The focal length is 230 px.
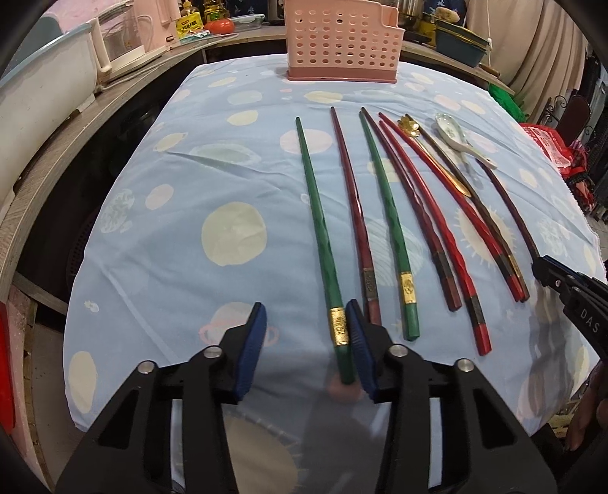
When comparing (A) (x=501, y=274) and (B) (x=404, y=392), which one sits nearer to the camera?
(B) (x=404, y=392)

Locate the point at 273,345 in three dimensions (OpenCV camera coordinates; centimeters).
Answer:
(-1.6, 5.2, 11.5)

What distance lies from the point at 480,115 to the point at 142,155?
51.0cm

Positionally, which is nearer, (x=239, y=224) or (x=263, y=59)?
(x=239, y=224)

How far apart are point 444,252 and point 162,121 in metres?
0.369

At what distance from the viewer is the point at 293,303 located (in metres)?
0.127

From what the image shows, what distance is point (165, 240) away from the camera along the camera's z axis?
5.83 inches

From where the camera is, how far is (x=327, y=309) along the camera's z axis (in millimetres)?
125

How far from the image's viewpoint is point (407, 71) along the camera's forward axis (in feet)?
1.158

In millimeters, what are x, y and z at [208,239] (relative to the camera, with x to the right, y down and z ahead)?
(-64, -5, 148)

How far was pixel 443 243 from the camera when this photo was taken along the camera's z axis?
14.6 centimetres

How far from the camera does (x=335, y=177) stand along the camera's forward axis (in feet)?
0.576

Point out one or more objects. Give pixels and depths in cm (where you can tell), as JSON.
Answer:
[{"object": "blue tablecloth", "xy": [163, 227], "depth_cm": 15.4}, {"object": "gold flower spoon", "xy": [426, 152], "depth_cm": 19.9}, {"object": "white appliance", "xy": [122, 41]}, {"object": "pink perforated utensil holder", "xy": [338, 41]}]

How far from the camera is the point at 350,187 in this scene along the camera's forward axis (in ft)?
0.549

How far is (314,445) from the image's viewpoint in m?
0.086

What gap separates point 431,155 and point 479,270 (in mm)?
125

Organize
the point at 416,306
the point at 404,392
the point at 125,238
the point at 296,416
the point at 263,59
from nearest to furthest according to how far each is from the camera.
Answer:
the point at 404,392, the point at 296,416, the point at 416,306, the point at 125,238, the point at 263,59

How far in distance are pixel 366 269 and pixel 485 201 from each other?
0.483 ft
